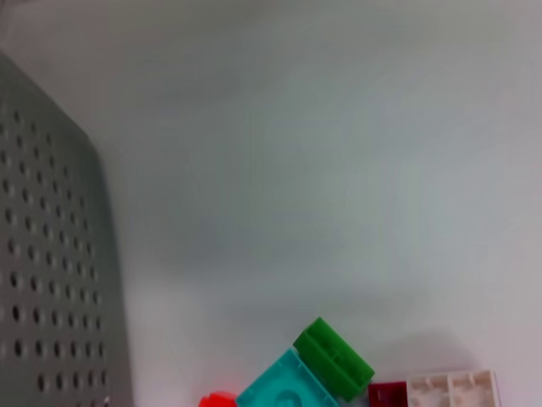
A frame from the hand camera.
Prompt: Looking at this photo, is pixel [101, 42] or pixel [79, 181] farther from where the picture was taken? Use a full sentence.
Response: Checking pixel [101, 42] against pixel [79, 181], the farther from the camera turns out to be pixel [101, 42].

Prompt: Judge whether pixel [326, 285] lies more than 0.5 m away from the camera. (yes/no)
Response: No.

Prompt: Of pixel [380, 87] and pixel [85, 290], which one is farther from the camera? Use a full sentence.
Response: Between pixel [85, 290] and pixel [380, 87], the object deeper in the scene is pixel [380, 87].

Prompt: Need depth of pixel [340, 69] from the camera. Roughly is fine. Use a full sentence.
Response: In this image, the depth of pixel [340, 69] is roughly 0.25 m.

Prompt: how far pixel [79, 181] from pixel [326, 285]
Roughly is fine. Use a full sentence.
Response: Pixel [79, 181] and pixel [326, 285] are 0.11 m apart.

